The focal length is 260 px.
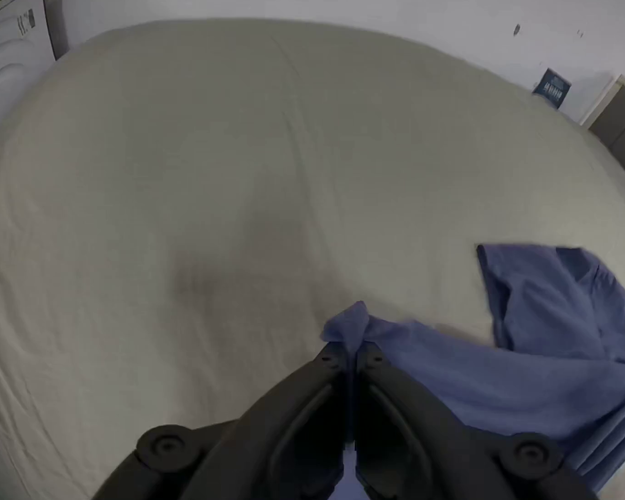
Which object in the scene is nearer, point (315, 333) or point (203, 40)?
point (315, 333)

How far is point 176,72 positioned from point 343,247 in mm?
386

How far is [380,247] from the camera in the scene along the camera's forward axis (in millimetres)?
198

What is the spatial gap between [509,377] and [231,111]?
38.0 cm

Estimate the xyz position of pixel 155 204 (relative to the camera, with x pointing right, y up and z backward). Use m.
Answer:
(-0.137, 0.037, -0.198)

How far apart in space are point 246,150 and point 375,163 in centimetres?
12.8

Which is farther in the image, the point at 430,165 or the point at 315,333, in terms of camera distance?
the point at 430,165

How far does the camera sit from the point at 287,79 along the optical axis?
313 millimetres

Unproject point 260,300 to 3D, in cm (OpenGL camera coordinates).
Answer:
(-3.6, -3.4, -17.2)

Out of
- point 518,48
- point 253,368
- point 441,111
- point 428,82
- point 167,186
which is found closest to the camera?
point 253,368

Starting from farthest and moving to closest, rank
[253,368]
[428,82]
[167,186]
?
[428,82] → [167,186] → [253,368]

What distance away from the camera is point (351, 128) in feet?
0.874

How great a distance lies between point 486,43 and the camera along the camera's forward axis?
518mm

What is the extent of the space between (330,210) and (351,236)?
29 mm

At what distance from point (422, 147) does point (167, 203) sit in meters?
0.275

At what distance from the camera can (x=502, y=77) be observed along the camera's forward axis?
0.559 meters

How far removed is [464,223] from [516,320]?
106 millimetres

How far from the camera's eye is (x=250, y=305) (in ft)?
0.554

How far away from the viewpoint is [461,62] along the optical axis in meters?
0.537

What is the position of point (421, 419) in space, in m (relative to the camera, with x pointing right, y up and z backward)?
(0.028, -0.047, -0.057)

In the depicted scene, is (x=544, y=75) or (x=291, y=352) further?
(x=544, y=75)

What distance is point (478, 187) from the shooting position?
0.248 metres

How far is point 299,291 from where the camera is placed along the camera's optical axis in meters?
0.177
